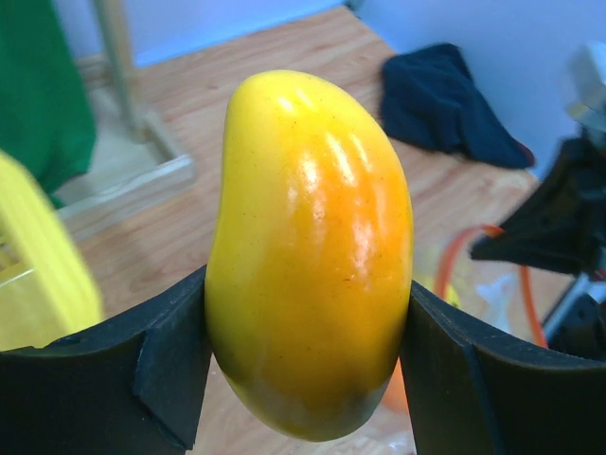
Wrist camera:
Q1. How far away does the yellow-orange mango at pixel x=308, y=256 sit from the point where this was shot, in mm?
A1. about 95 millimetres

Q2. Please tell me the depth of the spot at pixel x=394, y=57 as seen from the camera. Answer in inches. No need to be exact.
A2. about 28 inches

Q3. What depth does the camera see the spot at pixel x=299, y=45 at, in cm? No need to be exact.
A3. about 72 centimetres

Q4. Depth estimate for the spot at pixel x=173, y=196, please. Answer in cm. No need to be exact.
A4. about 50 centimetres

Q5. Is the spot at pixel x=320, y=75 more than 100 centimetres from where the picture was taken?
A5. no

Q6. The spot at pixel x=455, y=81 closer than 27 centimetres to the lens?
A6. no

